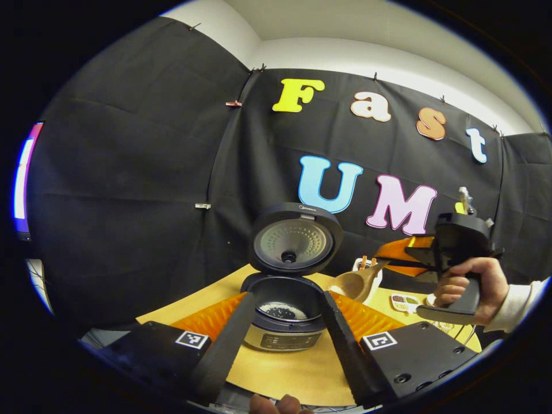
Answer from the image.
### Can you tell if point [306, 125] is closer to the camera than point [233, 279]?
No.

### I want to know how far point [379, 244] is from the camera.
86.2 centimetres.

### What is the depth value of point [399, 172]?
80.8 centimetres.

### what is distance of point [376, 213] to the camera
86.5 centimetres.

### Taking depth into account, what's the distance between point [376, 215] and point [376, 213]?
1.0 centimetres.

